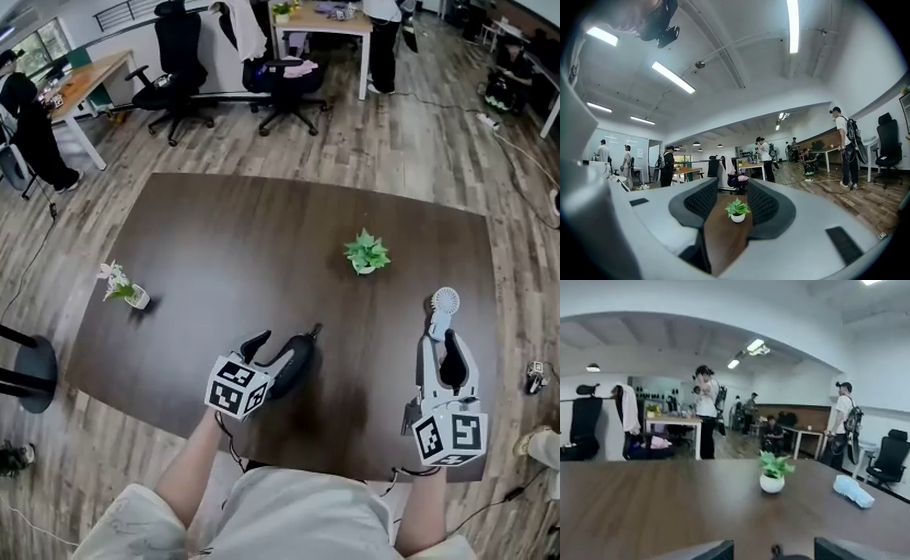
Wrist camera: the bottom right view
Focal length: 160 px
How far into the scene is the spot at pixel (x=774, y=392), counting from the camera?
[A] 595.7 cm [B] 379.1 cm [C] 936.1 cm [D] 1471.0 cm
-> [A] 595.7 cm
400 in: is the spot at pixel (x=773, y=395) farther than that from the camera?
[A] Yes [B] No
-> [B] No
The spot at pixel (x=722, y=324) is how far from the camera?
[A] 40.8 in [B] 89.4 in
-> [B] 89.4 in
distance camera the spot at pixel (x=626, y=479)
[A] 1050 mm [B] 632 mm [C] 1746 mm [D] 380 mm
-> [D] 380 mm
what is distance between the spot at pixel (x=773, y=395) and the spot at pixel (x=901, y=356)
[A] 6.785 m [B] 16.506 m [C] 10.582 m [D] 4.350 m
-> [D] 4.350 m
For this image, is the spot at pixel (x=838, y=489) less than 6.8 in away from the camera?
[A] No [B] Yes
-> [A] No
